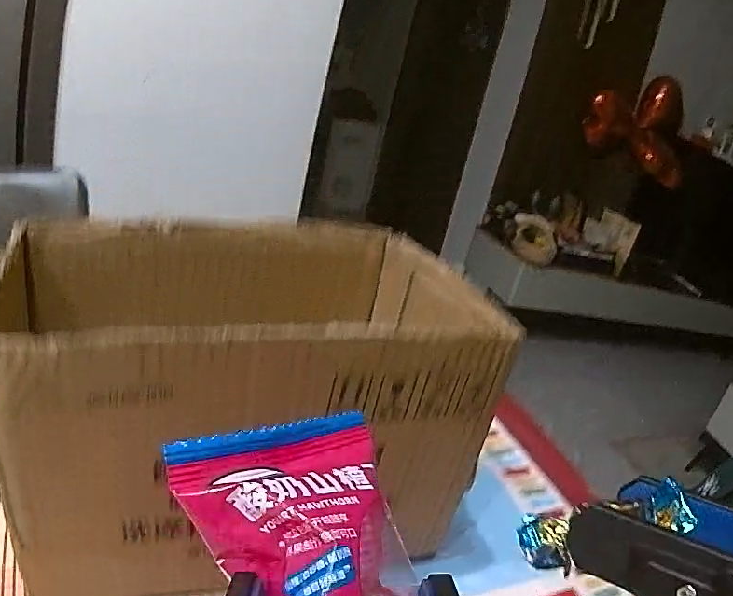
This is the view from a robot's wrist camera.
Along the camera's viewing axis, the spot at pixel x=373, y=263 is 0.38 m out.
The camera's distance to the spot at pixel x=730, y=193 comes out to 2.84 m.
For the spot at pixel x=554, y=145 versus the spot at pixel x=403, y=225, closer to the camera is the spot at pixel x=554, y=145.
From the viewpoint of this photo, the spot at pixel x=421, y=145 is 3.14 m away.
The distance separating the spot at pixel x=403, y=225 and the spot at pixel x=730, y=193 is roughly 1.96 m.
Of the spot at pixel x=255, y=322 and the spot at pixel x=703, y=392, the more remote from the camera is the spot at pixel x=703, y=392.
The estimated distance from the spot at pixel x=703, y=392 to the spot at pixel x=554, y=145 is 1.47 m.
